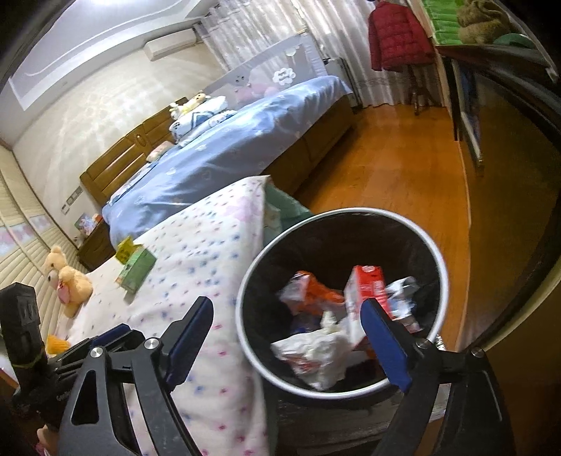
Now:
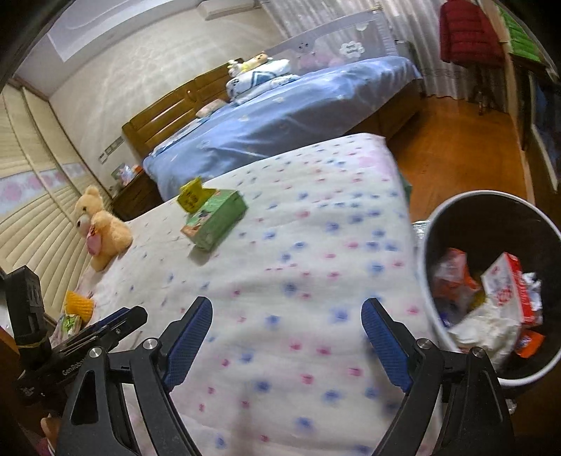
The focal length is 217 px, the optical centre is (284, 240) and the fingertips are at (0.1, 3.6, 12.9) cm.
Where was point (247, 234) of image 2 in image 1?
[152, 280]
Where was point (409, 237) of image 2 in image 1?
[235, 271]
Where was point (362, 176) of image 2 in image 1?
[220, 225]
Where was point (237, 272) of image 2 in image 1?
[144, 306]
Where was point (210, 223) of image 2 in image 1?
[131, 274]
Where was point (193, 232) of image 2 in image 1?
[120, 282]
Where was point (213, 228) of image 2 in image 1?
[134, 277]
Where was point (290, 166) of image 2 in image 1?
[186, 221]
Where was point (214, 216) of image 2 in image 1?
[133, 269]
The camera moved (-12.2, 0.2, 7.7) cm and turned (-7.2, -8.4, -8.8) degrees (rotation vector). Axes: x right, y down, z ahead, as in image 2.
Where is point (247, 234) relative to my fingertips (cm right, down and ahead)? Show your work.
In image 1: (152, 280)
Lens distortion: too large to triangulate
Estimated depth ≈ 23.4 cm
Right of the camera = (x − centre x) × depth / focal length = (247 − 284) × 23.4 / 217 = -4.0 cm
Down from the camera = (y − centre y) × depth / focal length = (234 − 240) × 23.4 / 217 = -0.6 cm
Offset = (right, down, depth) − fingertips = (-4.0, -0.6, 23.4) − (0.1, 3.6, 12.9) = (-4.1, -4.2, 10.5) cm
Between the fingers? no
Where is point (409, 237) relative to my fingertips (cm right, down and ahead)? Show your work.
In image 1: (235, 271)
Lens distortion: too large to triangulate
Estimated depth ≈ 15.1 cm
Right of the camera ≈ 9.9 cm
Down from the camera ≈ -0.3 cm
Offset = (right, down, depth) − fingertips = (9.9, -0.3, 15.1) − (0.1, 3.6, 12.9) = (9.8, -3.9, 2.2) cm
Between the fingers? no
